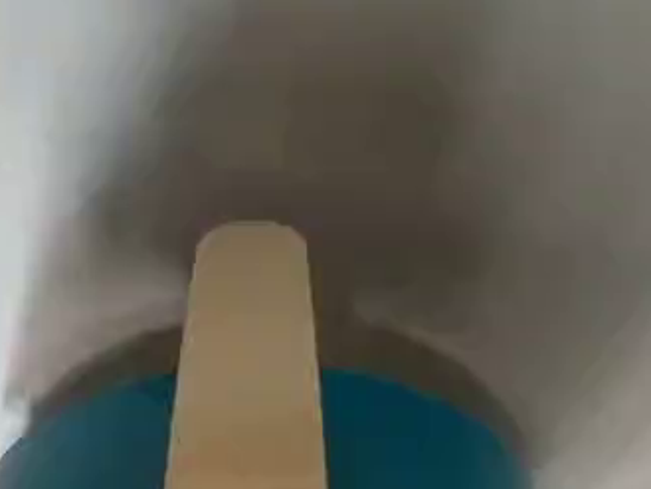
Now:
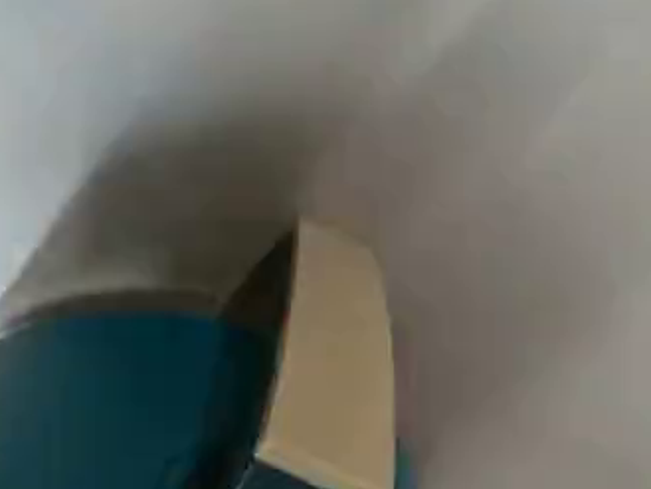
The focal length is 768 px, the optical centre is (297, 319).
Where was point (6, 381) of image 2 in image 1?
moved
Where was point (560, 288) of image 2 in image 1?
out of view
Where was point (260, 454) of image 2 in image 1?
moved
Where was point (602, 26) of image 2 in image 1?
out of view
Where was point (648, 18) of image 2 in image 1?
out of view
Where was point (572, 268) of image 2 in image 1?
out of view
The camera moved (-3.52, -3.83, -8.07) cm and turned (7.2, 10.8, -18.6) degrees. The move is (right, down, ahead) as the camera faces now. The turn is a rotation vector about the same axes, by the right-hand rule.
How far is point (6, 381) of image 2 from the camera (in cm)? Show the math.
Match in image 1: it moved, so can't triangulate
Depth by eye ≈ 24.9 cm
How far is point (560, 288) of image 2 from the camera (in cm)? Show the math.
Match in image 1: out of view, so can't triangulate
Depth by eye ≈ 28.7 cm
